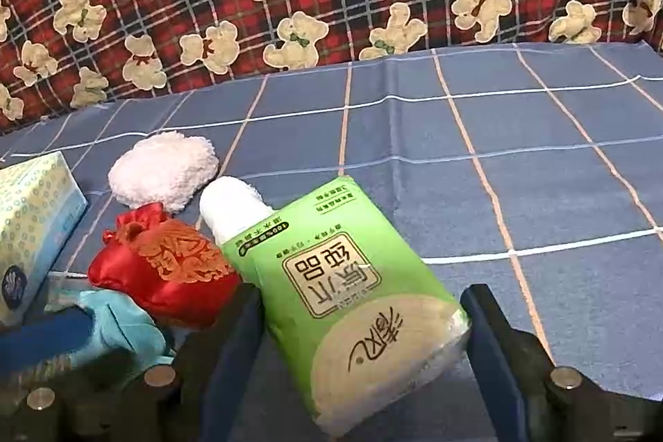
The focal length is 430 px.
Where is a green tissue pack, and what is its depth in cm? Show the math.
Position in the image: (355, 301)
Edge pixels: (276, 342), (419, 256)
Size in pixels = √((419 − 276)² + (342 − 256)²) = 167 px
Physical size ≈ 4.7 cm
Depth = focal length × physical size ÷ size in pixels = 430 × 4.7 ÷ 167 = 12.1 cm
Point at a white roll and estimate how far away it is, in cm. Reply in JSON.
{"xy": [230, 204], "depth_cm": 21.6}
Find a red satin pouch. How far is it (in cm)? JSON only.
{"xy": [168, 267], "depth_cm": 16.9}
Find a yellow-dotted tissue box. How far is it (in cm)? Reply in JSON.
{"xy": [1, 239], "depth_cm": 18.7}
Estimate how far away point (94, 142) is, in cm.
38.6
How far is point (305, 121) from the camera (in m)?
0.35
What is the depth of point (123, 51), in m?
0.43
